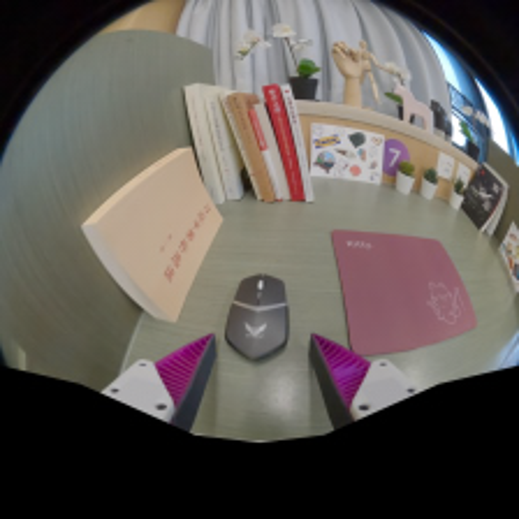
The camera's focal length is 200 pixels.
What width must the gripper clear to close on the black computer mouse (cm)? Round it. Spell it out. Six centimetres
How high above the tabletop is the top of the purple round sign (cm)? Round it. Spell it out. Thirteen centimetres
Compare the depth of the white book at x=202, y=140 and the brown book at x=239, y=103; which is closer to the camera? The brown book
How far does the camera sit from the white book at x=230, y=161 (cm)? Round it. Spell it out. Thirty-six centimetres
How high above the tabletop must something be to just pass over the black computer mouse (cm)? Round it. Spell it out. Three centimetres
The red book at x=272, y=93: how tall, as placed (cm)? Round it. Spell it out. Twenty-three centimetres
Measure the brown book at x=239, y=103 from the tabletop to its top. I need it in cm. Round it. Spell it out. Twenty-two centimetres
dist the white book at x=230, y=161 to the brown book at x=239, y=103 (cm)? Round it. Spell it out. Twelve centimetres
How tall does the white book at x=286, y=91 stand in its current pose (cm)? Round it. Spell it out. Twenty-four centimetres
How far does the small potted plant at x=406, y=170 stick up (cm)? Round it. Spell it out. Eight centimetres
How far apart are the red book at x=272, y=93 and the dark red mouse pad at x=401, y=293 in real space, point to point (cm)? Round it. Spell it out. Thirty-seven centimetres
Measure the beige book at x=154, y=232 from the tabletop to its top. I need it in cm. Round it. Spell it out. Fifteen centimetres
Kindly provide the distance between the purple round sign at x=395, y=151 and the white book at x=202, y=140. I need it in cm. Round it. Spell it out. Fifty-one centimetres
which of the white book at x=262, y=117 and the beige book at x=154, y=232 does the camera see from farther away The white book
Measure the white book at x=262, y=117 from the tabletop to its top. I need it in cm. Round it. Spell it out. Twenty centimetres
